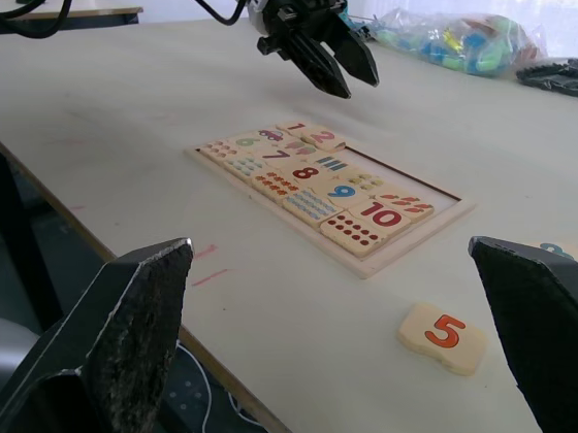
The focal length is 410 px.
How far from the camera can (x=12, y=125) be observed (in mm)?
374

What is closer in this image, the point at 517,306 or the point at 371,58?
the point at 517,306

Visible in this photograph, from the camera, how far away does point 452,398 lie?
165 mm

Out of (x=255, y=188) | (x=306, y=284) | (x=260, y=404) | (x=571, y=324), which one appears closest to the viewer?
(x=571, y=324)

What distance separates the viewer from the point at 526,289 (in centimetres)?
7.8

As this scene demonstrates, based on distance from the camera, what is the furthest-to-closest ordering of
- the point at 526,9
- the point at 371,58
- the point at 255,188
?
1. the point at 526,9
2. the point at 371,58
3. the point at 255,188

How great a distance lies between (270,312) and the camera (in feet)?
0.654

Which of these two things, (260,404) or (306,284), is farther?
(306,284)

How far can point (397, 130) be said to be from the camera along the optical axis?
412 millimetres

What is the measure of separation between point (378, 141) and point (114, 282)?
34.4cm

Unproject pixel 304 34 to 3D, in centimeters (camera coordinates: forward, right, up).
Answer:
(34.7, 1.4, 15.5)

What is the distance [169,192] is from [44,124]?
0.603ft

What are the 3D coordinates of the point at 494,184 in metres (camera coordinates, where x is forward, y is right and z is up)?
(0.326, 0.167, 0.026)

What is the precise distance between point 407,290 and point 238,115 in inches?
10.86

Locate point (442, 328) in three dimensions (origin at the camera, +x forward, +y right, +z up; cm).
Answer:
(19.1, 7.3, -5.4)

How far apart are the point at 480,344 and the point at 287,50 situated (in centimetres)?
28.5

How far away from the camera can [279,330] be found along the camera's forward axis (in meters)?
0.190

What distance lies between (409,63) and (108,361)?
711 millimetres

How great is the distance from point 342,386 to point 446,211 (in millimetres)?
165

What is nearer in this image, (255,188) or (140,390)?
(140,390)

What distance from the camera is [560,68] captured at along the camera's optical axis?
57.9cm

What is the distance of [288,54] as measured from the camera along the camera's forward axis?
362 millimetres

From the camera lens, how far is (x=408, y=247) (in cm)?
24.8
